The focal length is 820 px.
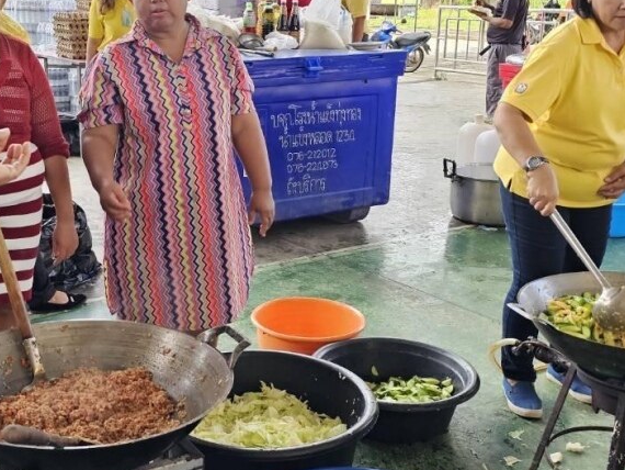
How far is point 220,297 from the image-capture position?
9.21 ft

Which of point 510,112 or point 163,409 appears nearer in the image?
point 163,409

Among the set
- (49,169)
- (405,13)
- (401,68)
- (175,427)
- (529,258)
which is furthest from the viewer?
(405,13)

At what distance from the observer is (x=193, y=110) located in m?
2.63

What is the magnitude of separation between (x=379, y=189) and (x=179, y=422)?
4396 mm

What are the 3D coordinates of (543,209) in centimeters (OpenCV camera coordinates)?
(78, -9, 289)

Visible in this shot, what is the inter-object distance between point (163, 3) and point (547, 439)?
200 cm

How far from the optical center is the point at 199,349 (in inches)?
82.8

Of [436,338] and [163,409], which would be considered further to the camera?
[436,338]

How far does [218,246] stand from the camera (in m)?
2.76

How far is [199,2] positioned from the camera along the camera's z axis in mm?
7067

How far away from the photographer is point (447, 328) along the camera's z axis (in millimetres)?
4435

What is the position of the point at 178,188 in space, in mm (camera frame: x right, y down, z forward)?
(-442, -152, 2637)

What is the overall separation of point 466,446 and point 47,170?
195 centimetres

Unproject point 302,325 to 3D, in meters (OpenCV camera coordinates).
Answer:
(-0.06, 0.44, 4.00)

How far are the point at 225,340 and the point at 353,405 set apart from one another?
131 centimetres

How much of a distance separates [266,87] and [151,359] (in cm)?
339

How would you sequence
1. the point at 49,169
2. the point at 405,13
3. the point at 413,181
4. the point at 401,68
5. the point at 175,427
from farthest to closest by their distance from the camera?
the point at 405,13 → the point at 413,181 → the point at 401,68 → the point at 49,169 → the point at 175,427

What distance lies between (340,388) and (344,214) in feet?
10.7

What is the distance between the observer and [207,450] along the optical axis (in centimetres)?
258

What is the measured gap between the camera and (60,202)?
9.37 ft

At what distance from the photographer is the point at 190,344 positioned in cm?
213

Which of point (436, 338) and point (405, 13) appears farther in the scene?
point (405, 13)
